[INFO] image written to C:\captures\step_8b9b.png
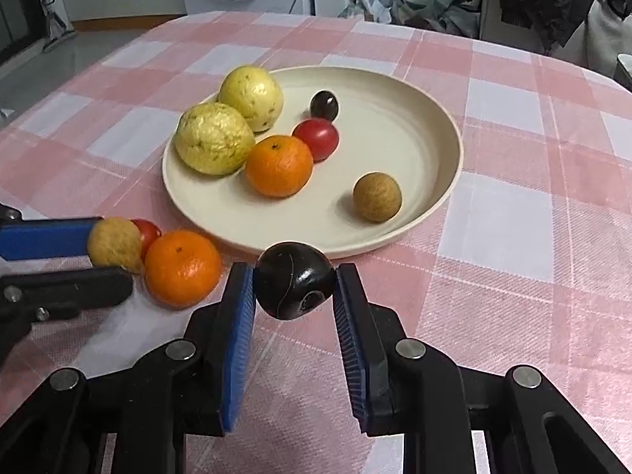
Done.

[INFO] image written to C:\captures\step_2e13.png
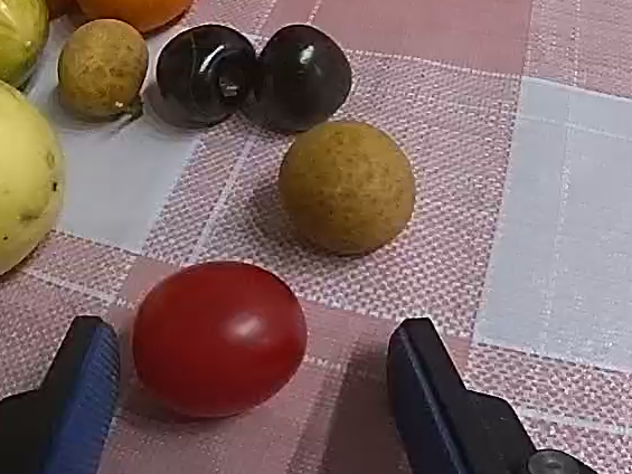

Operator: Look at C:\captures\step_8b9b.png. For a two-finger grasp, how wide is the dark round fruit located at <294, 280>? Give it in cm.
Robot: Just about 2.6 cm.
